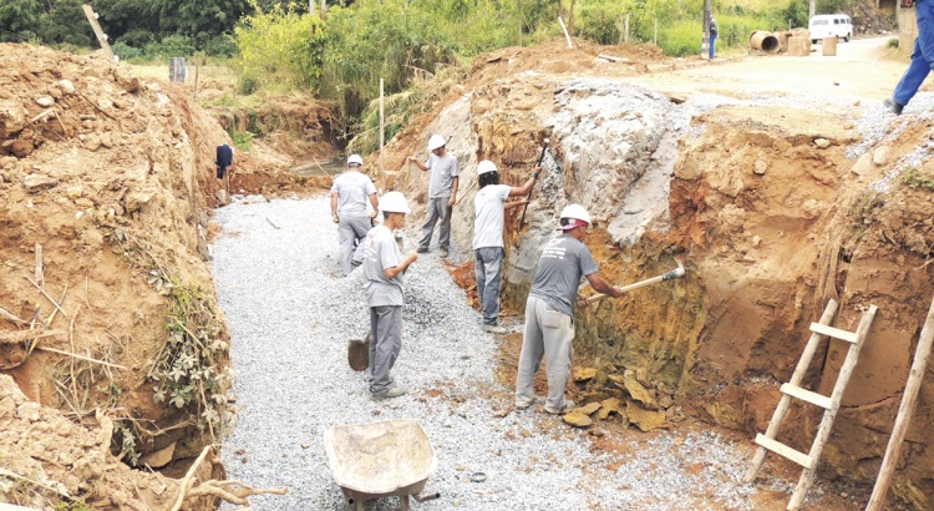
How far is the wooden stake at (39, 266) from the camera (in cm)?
526.2
